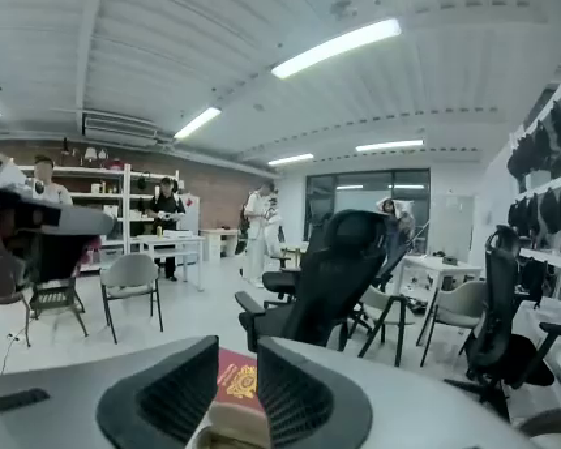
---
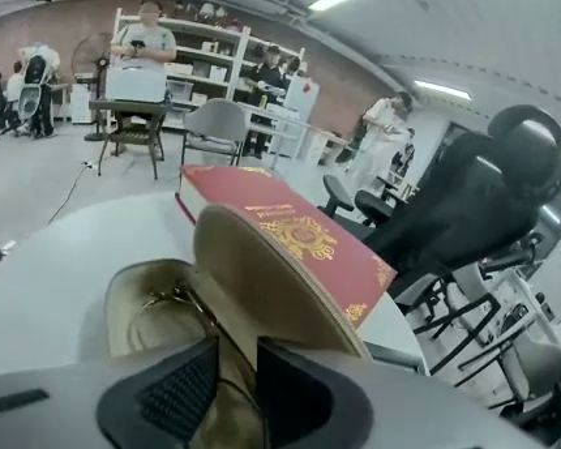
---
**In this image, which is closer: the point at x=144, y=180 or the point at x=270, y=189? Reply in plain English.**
Checking the point at x=144, y=180 against the point at x=270, y=189, the one with less depth is the point at x=270, y=189.

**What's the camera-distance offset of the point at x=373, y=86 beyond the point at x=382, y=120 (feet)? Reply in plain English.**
The distance from the camera to the point at x=373, y=86 exceeds that to the point at x=382, y=120 by 6.2 feet.

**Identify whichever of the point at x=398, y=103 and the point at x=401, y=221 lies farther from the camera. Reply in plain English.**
In this photo, of the point at x=398, y=103 and the point at x=401, y=221, the more distant one is the point at x=398, y=103.

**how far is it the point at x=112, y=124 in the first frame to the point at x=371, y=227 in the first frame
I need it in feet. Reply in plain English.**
The actual distance between the point at x=112, y=124 in the first frame and the point at x=371, y=227 in the first frame is close to 13.1 feet.

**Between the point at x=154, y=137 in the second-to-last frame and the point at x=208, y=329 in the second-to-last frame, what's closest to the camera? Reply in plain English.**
Measured from the camera, the closer of the point at x=154, y=137 in the second-to-last frame and the point at x=208, y=329 in the second-to-last frame is the point at x=208, y=329 in the second-to-last frame.

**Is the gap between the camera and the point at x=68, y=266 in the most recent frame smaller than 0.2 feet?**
Nope

